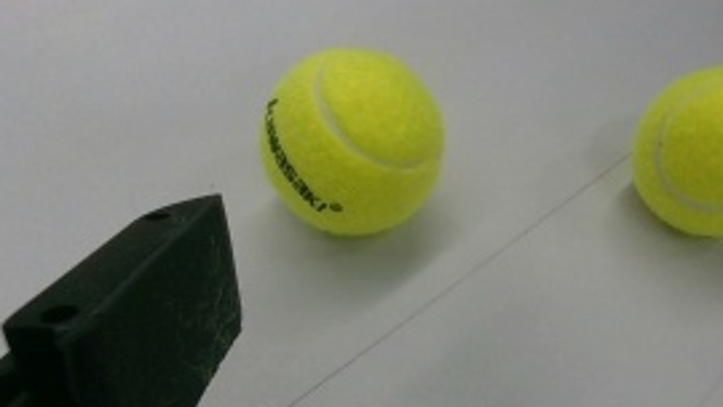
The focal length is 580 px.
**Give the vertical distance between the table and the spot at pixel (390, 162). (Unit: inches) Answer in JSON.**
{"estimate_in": 1.8}

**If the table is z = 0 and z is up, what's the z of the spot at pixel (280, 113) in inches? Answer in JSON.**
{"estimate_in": 2.0}

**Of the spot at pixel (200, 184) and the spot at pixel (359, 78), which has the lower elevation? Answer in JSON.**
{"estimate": "spot at pixel (200, 184)"}

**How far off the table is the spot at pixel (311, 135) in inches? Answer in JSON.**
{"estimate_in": 2.0}

